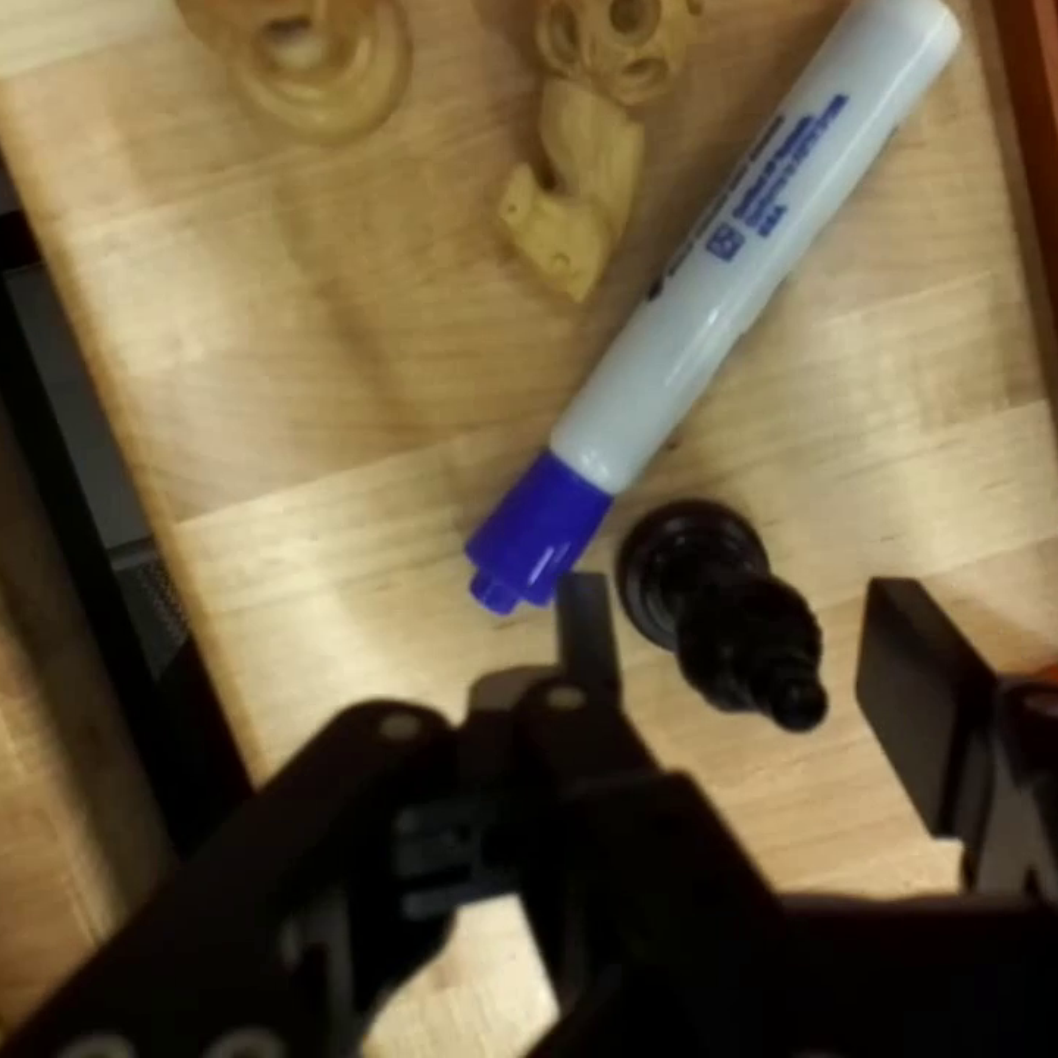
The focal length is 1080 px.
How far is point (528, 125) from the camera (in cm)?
18.4
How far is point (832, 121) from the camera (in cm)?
17.0
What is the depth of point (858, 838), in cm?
22.0
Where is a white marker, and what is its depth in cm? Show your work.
Location: (867, 78)
Edges: (666, 270), (747, 329)
Span in the image = sqrt((747 - 666)^2 + (329 - 270)^2) = 100 px
Physical span: about 1.7 cm
Distance = focal length * physical span / span in the image = 1080 * 1.7 / 100 = 18.4 cm
